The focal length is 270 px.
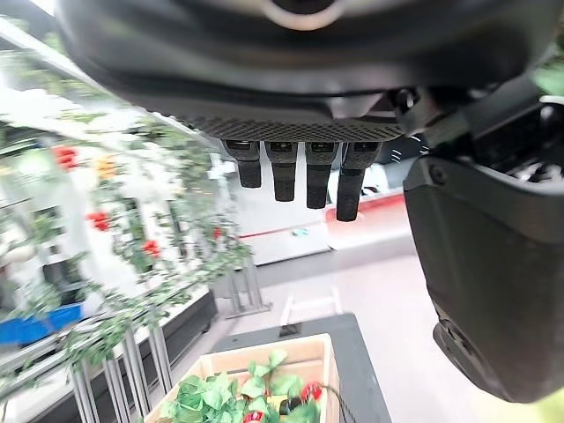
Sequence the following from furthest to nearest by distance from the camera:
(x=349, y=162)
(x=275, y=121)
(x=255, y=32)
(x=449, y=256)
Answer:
(x=349, y=162) → (x=449, y=256) → (x=275, y=121) → (x=255, y=32)

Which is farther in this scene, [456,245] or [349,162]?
[349,162]

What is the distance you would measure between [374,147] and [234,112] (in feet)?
0.221

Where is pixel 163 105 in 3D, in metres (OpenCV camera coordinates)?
(-0.031, -0.027, 0.063)

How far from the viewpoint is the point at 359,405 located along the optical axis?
0.653 meters

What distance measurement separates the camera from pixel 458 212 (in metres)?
0.077

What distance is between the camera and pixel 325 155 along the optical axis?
0.448ft

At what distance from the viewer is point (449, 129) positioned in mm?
66

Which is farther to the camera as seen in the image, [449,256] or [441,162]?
[449,256]

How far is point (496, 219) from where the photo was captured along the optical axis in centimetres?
7.4

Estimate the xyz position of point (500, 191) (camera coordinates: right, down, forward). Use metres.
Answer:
(0.049, -0.007, 0.063)

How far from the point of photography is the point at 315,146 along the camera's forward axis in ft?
0.423

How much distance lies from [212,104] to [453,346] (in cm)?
14.7

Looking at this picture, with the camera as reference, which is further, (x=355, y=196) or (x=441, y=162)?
(x=355, y=196)

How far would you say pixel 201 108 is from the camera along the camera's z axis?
6.3 centimetres

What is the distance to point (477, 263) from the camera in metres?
0.093

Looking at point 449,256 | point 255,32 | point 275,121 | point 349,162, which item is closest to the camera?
point 255,32

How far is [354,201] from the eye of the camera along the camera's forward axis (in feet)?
0.590

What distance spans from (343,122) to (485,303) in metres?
0.087

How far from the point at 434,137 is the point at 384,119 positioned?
0.046 feet

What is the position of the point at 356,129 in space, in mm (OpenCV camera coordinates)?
(18, -26, 76)
